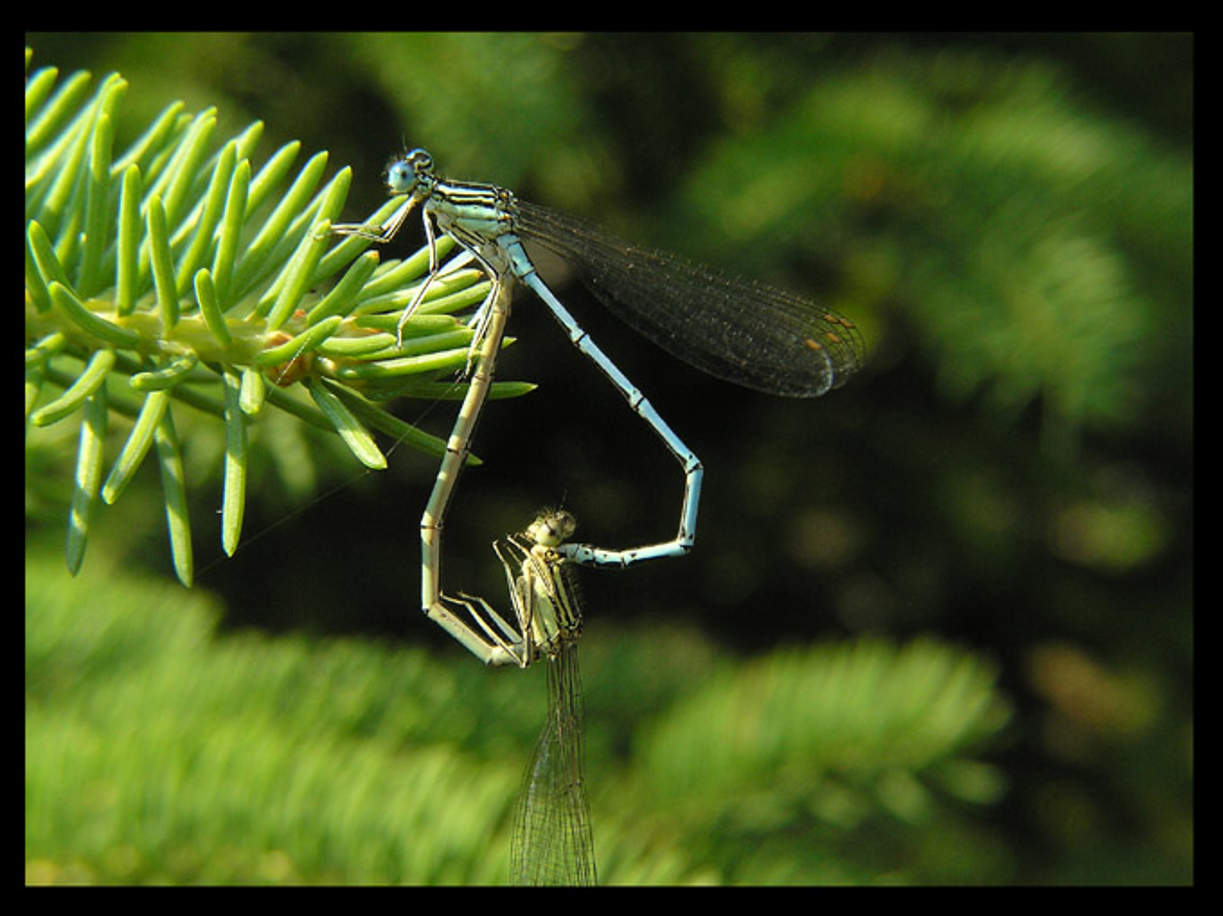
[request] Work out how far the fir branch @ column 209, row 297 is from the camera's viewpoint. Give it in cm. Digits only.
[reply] 8.4
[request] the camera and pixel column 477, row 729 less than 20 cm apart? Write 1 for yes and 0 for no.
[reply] 1
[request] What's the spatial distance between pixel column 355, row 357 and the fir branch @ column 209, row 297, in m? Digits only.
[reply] 0.009
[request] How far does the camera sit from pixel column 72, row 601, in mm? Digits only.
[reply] 116
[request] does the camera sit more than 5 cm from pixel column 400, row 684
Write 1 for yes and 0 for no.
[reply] 1
